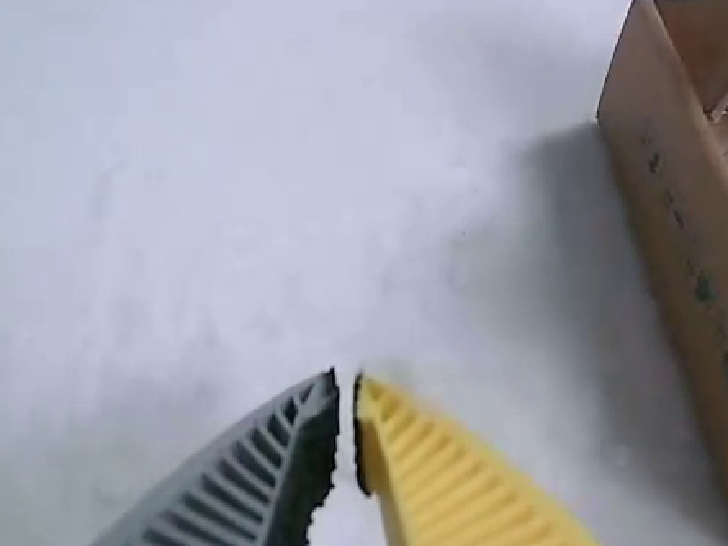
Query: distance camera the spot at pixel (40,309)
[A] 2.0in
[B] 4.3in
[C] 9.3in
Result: [C] 9.3in
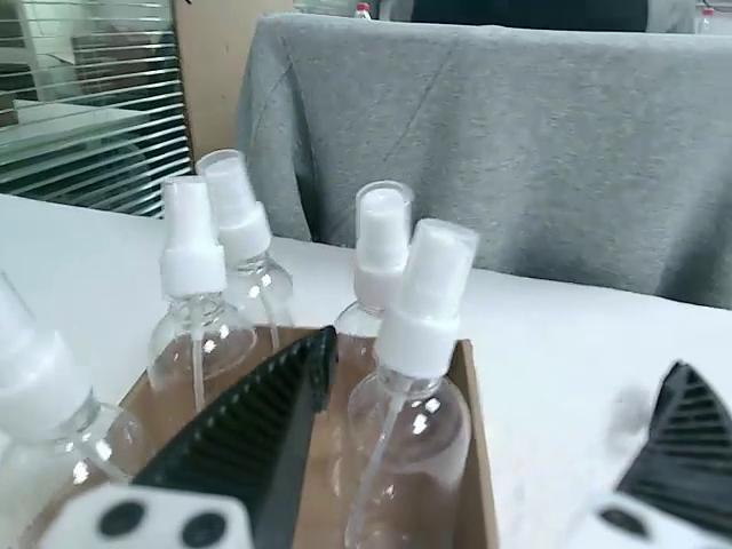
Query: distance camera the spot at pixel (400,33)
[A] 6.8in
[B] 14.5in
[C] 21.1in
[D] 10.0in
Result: [B] 14.5in
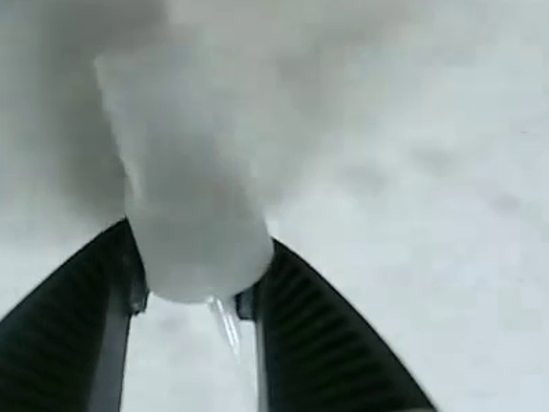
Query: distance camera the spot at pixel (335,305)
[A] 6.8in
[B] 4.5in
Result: [B] 4.5in
